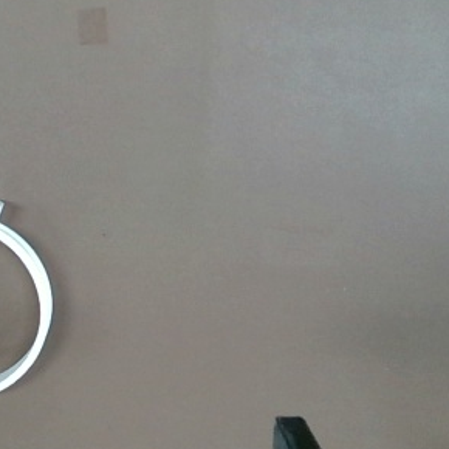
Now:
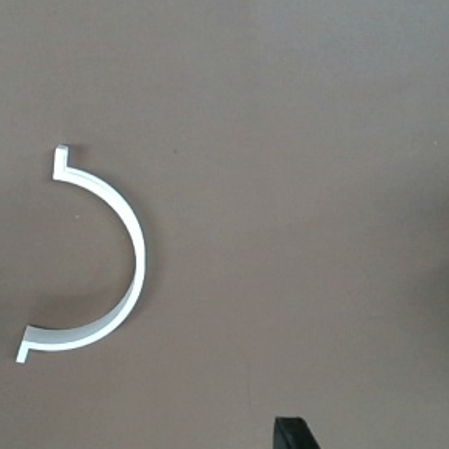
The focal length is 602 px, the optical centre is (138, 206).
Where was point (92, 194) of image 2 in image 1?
[13, 254]
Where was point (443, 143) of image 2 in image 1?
[350, 291]
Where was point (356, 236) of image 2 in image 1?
[254, 358]
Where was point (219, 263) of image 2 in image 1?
[118, 352]
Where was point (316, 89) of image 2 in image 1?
[247, 211]
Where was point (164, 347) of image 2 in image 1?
[44, 423]
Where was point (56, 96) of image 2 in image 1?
[5, 153]
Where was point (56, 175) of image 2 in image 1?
out of view
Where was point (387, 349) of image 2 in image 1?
out of view
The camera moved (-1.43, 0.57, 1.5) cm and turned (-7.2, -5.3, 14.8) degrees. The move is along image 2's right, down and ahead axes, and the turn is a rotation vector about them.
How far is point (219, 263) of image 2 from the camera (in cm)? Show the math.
Match in image 1: (118, 352)
Lens distortion: small
Corrected for the turn = (118, 352) rotated by (7.2, 5.3, -14.8) degrees = (201, 268)
Disparity in x = 201 - 219 = -18 px
Pixels from centre = 201 - 138 = 63 px
Depth = (focal length × move right - pixels from centre × move ahead) / disparity = (602 × (-1.43) - 63 × 1.5) / (-18) = (-860.86 - 94.5) / (-18) = -955.36 / (-18) = 53.1 cm
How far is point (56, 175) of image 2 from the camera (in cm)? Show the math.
Match in image 1: out of view, so can't triangulate
Estimated depth ≈ 49.4 cm
